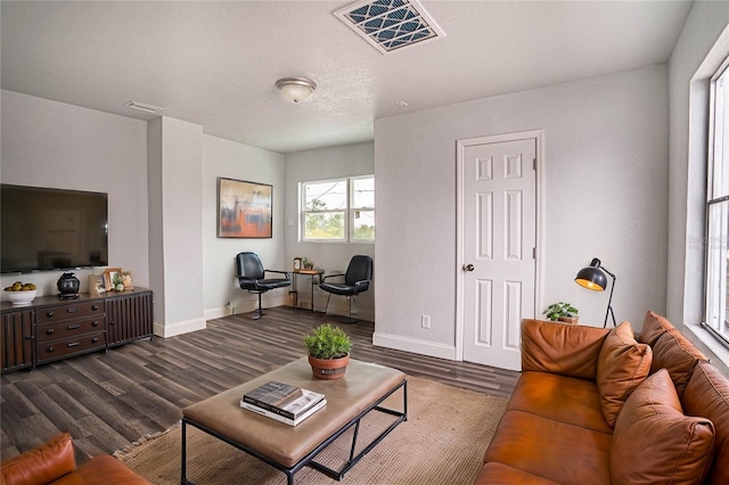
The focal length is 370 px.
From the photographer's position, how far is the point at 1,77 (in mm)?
3229

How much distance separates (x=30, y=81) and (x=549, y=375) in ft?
15.6

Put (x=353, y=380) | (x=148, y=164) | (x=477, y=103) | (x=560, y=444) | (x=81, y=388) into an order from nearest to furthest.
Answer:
(x=560, y=444) < (x=353, y=380) < (x=81, y=388) < (x=477, y=103) < (x=148, y=164)

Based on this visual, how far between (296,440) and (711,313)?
8.04ft

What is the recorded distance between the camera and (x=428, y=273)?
3922 mm

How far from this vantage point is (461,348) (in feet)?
12.3

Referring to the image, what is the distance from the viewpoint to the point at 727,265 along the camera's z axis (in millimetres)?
1980

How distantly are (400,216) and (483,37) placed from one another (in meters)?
1.98

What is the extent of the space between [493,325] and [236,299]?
392 cm

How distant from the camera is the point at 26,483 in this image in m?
1.22

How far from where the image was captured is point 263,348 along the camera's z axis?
4.07 meters

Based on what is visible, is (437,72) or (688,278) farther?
(437,72)

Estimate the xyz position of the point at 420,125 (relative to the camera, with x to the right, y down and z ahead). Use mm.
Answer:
(593, -1229, 3941)

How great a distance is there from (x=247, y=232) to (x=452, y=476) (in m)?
4.80

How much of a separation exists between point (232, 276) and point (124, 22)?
3932 mm

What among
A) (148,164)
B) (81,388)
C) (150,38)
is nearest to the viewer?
(150,38)

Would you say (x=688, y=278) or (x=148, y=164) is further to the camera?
(x=148, y=164)

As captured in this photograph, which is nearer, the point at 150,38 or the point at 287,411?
the point at 287,411

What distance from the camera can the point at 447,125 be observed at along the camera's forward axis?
12.4 feet

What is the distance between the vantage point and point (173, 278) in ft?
14.9

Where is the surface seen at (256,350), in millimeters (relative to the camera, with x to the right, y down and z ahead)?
(-1157, 1157, 4027)

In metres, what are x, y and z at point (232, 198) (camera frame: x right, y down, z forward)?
(-2.00, -0.67, 5.68)

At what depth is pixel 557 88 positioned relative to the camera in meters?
3.26
